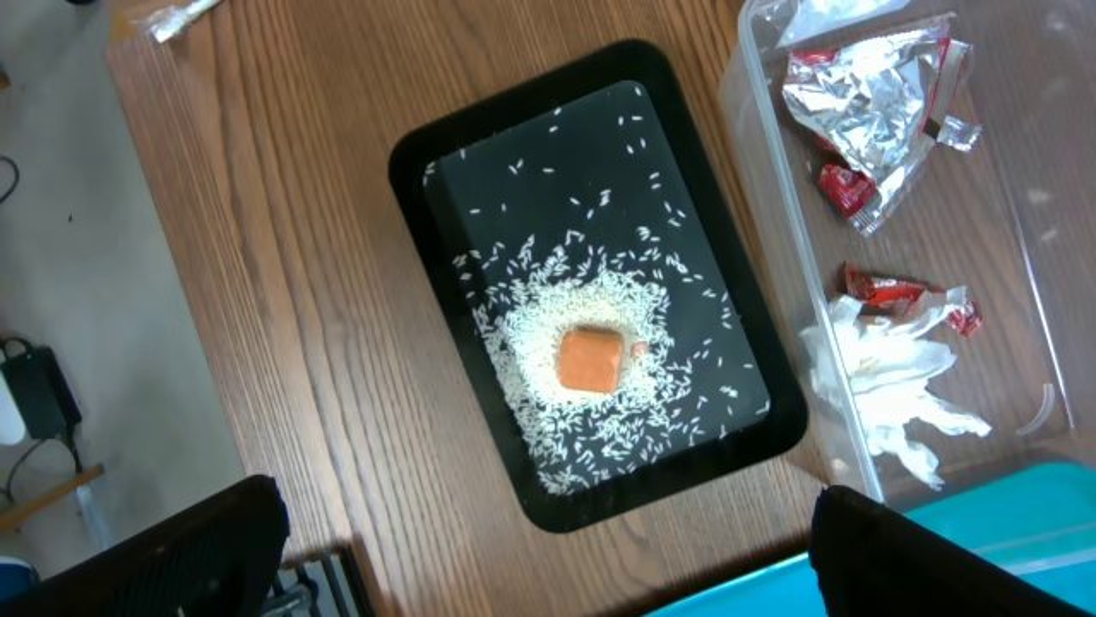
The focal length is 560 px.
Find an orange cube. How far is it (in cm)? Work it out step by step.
Location: (591, 350)
Edges: (561, 357), (620, 364)
Apparent size = sqrt((620 - 561)^2 + (364 - 357)^2) = 59 px
Physical size: about 3.8 cm
Depth = focal length * physical size / apparent size = 560 * 3.8 / 59 = 36.1 cm
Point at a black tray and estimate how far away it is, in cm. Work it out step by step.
Location: (629, 60)
Edges: (516, 88), (678, 490)
Apparent size = sqrt((678 - 516)^2 + (490 - 88)^2) = 433 px
Physical size: about 29.0 cm
Depth = focal length * physical size / apparent size = 560 * 29.0 / 433 = 37.5 cm
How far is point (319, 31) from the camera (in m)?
0.389
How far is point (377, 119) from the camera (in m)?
0.388
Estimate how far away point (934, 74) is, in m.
0.335
